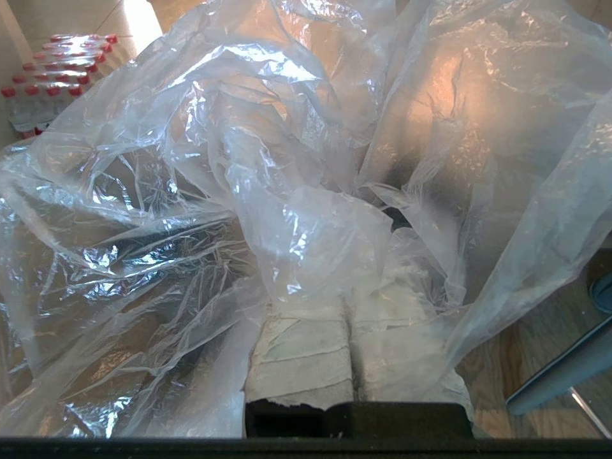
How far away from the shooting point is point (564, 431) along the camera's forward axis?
69.3 centimetres

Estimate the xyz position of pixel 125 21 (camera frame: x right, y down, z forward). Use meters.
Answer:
(-0.829, -0.951, 1.870)

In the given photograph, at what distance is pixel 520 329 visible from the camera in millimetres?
819

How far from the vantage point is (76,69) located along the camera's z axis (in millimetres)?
1143

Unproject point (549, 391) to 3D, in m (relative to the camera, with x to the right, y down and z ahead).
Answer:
(0.348, 0.231, 0.591)

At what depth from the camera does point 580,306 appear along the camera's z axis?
864 millimetres

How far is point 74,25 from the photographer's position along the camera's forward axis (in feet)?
6.076

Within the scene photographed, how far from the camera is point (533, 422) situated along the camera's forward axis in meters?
0.704

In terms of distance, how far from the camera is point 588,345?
0.487 meters

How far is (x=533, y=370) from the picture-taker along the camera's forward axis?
2.518 feet

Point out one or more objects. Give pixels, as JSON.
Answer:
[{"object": "trash bag", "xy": [175, 210]}]
